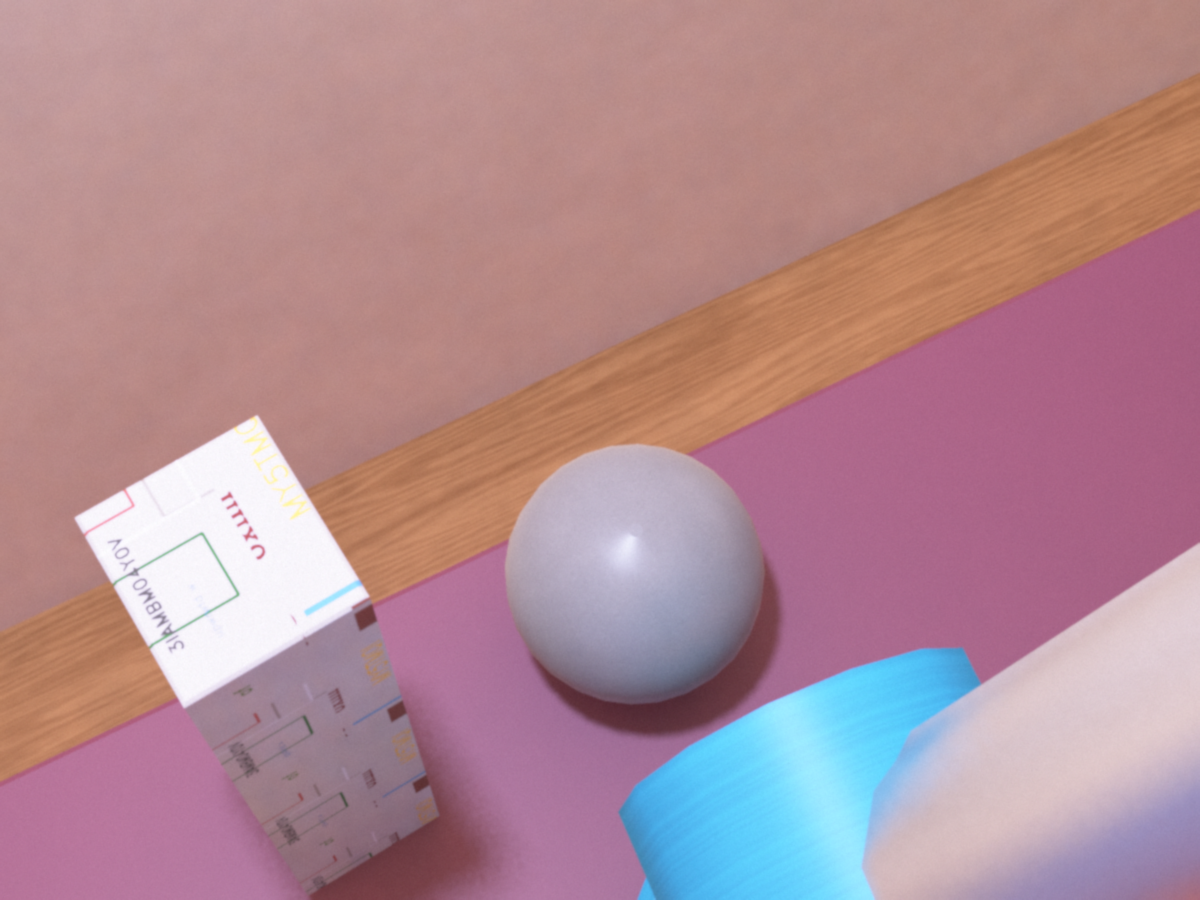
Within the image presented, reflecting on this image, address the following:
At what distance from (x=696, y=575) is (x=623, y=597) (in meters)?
0.02

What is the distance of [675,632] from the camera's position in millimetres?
557

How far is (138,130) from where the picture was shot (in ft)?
3.20

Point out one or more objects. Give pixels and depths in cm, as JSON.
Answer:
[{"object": "box", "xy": [269, 649], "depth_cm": 42.1}]

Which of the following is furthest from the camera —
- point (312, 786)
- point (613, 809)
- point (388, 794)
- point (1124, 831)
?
point (613, 809)

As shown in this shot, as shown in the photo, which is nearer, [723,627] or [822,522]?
[723,627]

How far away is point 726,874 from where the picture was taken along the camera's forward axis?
463 mm

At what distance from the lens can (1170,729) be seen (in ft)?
1.31

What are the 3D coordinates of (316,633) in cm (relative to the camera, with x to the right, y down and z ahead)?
(-5.3, 3.4, 42.4)

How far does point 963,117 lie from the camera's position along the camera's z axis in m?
1.38

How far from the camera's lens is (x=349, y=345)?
1.25m

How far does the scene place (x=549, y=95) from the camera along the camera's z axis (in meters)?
1.12

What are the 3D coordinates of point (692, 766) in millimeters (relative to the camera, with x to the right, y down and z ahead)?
(19, 65, 469)

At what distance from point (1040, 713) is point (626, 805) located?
10.5cm

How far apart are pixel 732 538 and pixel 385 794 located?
0.347 feet

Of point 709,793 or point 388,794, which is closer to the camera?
point 709,793

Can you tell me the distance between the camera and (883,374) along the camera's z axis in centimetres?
64.3

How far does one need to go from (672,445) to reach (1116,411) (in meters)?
0.78
